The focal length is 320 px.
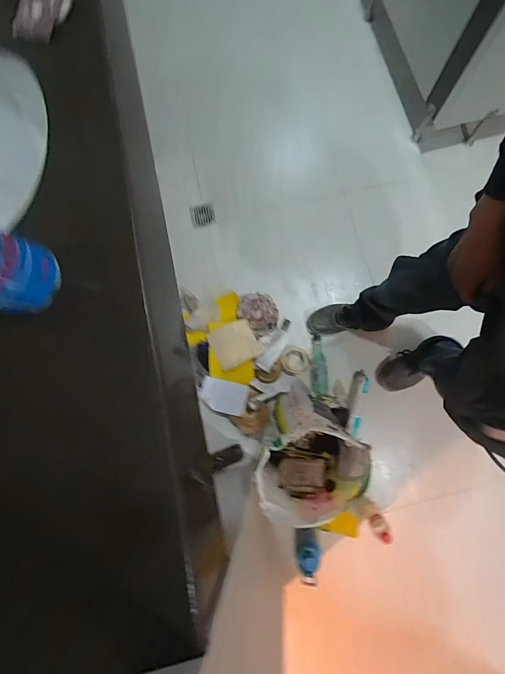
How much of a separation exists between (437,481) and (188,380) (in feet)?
3.240

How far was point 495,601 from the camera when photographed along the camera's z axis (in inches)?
46.96

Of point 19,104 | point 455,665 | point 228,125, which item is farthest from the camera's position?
point 228,125

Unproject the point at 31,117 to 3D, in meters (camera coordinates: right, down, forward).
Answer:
(-0.483, -0.492, 0.695)

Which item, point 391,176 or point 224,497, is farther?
point 391,176

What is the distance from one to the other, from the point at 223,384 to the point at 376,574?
858 millimetres

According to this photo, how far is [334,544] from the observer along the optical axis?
3.904ft

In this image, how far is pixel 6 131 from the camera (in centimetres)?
69.8

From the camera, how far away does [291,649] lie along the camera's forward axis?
1.198m

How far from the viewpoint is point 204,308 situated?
1306 millimetres

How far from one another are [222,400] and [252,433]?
167 millimetres

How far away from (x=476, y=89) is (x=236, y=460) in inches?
62.01

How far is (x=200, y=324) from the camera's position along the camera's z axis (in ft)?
4.261

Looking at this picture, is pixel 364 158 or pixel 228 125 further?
pixel 228 125

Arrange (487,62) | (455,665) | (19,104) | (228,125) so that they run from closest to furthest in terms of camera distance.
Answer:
(19,104)
(487,62)
(455,665)
(228,125)

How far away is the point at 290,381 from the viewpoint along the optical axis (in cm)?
126.9

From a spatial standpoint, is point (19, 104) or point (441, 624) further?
point (441, 624)

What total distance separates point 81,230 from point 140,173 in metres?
0.219

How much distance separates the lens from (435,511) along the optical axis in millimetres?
1232

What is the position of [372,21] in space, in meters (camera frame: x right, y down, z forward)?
(0.607, -1.593, 1.365)

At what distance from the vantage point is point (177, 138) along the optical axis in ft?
5.131

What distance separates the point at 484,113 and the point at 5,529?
187.7cm

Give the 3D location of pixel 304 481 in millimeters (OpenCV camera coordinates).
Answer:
(157, 394, 978)
